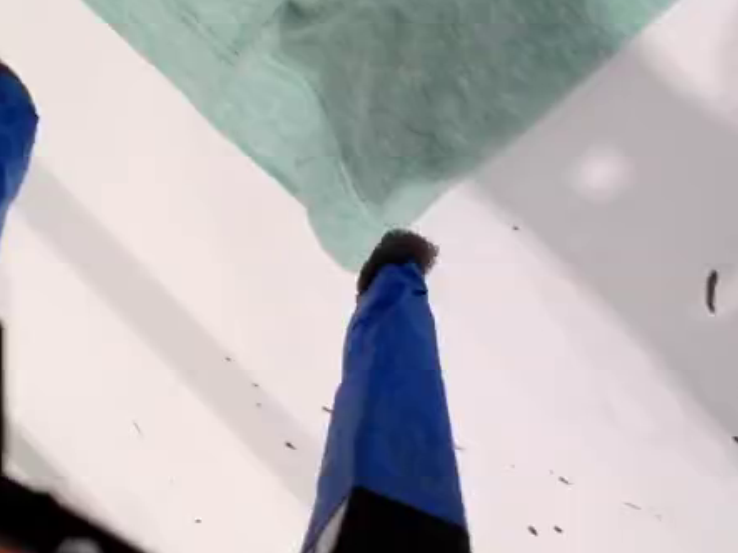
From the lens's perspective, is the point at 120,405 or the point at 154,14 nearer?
the point at 154,14

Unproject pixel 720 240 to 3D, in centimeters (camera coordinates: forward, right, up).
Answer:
(18.1, 7.7, 0.8)

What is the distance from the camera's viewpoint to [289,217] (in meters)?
0.245

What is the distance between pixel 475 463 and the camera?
0.814 feet

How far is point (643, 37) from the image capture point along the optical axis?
0.551 ft

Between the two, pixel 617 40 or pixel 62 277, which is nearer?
pixel 617 40

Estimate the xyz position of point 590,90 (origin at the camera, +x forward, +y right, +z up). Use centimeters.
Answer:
(17.8, 4.7, 4.0)

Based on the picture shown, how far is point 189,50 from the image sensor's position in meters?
0.231

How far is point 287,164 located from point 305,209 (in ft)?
0.046

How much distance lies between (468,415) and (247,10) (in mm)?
128

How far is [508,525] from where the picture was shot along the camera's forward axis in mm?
255

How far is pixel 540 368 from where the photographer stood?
22.0cm

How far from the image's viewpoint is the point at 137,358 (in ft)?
1.042

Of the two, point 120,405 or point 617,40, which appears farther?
point 120,405

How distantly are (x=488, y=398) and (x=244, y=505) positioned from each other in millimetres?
146

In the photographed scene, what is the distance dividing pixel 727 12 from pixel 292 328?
0.523 ft

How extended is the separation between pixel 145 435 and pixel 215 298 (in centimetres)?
9.8

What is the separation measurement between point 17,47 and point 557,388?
0.198 meters

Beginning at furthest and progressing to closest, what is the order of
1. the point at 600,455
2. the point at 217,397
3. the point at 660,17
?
the point at 217,397
the point at 600,455
the point at 660,17

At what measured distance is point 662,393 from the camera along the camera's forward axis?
20.7 cm

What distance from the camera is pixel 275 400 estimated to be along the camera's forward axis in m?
0.292

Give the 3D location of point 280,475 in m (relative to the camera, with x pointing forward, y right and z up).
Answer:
(0.313, -0.034, -0.077)

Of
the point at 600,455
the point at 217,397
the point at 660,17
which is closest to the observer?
the point at 660,17
